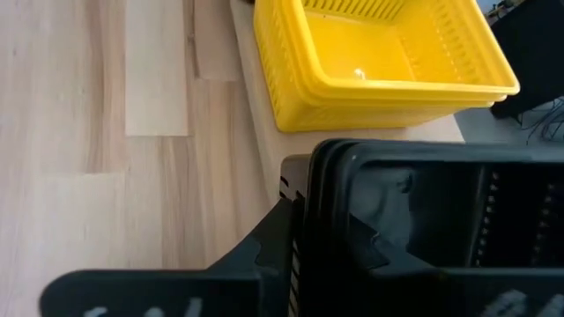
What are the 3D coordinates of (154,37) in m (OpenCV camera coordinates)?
(-0.103, -0.099, 0.231)

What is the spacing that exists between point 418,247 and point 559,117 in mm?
2735

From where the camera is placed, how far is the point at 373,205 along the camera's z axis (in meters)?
0.134

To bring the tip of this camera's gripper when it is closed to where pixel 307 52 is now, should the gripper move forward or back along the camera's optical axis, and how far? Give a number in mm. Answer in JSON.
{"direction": "forward", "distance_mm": 25}

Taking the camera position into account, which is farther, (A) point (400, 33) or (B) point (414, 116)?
(A) point (400, 33)

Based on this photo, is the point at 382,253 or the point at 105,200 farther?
the point at 105,200

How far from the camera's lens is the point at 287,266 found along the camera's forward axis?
7.0 centimetres

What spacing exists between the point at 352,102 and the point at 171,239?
0.138 metres

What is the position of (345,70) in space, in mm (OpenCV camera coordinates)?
(58, -79, 254)

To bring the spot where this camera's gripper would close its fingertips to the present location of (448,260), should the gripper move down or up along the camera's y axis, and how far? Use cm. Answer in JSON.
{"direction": "down", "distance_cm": 3.3}

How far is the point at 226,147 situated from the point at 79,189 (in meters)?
0.098

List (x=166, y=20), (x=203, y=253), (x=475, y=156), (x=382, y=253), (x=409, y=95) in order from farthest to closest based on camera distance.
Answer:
(x=166, y=20) → (x=203, y=253) → (x=409, y=95) → (x=475, y=156) → (x=382, y=253)

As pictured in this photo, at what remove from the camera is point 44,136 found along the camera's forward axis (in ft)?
0.575

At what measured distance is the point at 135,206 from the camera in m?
0.181

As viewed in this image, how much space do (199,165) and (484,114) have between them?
209.3 cm

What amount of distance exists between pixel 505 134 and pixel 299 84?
7.159 ft

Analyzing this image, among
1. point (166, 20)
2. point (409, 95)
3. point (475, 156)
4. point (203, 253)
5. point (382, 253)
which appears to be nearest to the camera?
point (382, 253)

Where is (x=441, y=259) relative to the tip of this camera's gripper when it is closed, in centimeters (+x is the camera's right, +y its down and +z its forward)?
(7.2, 3.3, 3.7)

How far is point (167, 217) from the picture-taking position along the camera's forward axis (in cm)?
18.6

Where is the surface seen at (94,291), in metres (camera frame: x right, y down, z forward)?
(-0.024, 0.017, 0.036)

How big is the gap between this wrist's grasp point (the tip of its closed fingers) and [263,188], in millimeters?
114

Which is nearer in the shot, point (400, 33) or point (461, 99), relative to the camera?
point (461, 99)

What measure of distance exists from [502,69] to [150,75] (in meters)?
0.253

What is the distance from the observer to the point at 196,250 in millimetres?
185

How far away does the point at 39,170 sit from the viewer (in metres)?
0.168

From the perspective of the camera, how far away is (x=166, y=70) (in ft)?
0.738

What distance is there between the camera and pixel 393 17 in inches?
11.29
